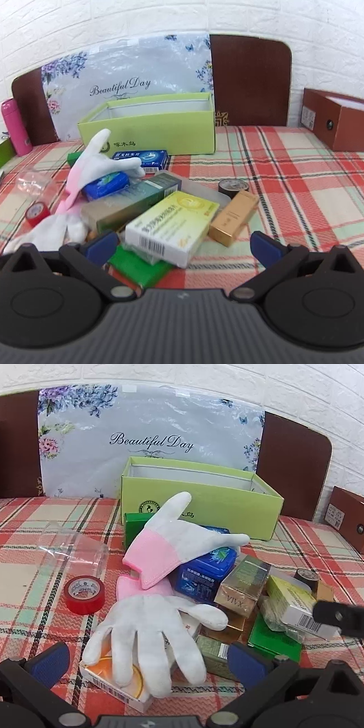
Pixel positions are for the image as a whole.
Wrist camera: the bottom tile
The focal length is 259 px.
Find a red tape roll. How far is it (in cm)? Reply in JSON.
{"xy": [84, 593], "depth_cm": 27.7}
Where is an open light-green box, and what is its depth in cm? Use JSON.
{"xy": [200, 500], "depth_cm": 39.5}
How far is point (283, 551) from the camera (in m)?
0.428
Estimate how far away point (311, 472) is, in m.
0.507
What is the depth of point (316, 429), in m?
0.455
